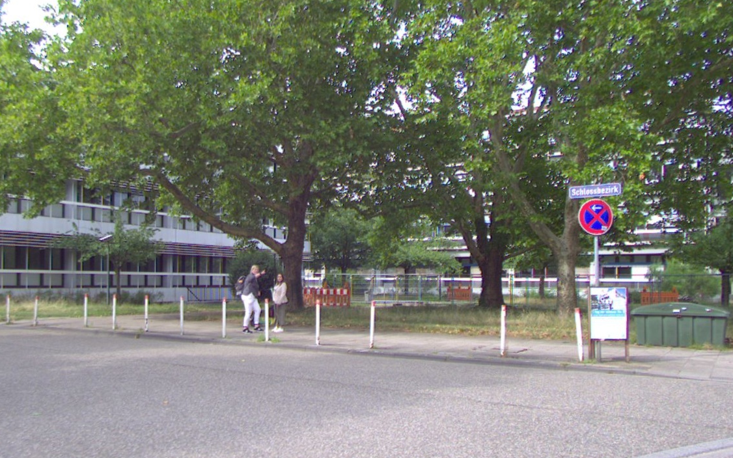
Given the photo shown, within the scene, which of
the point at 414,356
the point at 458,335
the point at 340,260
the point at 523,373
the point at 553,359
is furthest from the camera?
the point at 340,260

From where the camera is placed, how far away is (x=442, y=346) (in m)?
13.3

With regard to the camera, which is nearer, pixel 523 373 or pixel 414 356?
pixel 523 373

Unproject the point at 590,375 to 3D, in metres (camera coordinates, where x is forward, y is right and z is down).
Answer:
(10.03, 3.22, 2.09)

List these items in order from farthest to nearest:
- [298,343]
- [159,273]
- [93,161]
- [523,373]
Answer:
[159,273] > [93,161] > [298,343] > [523,373]

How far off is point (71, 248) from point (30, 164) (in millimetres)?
14073

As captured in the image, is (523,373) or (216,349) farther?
(216,349)

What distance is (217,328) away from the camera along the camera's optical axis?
17.0 metres

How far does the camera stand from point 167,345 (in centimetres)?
1324

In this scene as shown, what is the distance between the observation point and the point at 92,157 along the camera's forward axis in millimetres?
20309

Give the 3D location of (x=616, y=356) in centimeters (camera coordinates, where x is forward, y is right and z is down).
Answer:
(1201, 428, 215)

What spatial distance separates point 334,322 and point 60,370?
1058 cm

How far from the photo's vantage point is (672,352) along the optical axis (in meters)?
12.7

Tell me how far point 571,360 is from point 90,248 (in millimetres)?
25584

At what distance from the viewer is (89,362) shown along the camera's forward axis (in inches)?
405

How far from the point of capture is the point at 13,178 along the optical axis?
20.1 metres

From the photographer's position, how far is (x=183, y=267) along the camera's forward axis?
136ft

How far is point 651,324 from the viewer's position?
575 inches

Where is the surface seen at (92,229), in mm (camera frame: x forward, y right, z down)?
(34242, -15250, -20)

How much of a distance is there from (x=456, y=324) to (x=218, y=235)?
28900 mm

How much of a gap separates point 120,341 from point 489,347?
7.96 metres

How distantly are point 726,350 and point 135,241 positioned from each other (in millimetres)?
25417

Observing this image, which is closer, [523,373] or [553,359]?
[523,373]
